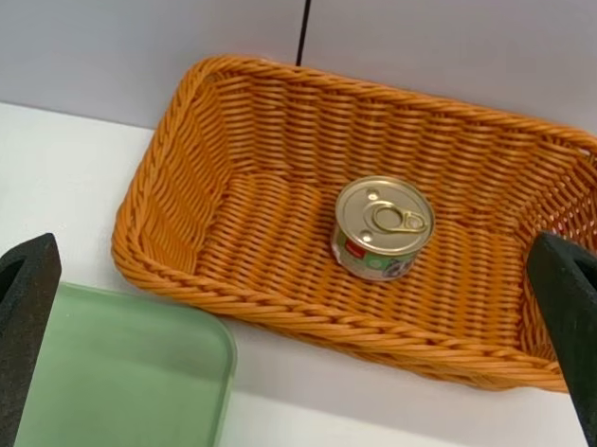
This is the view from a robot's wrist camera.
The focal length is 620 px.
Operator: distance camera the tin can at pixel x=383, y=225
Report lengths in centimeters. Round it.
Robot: 41 cm
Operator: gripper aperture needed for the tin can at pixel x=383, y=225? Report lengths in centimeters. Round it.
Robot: 6 cm
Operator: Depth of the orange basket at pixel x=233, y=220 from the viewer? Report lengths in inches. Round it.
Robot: 18 in
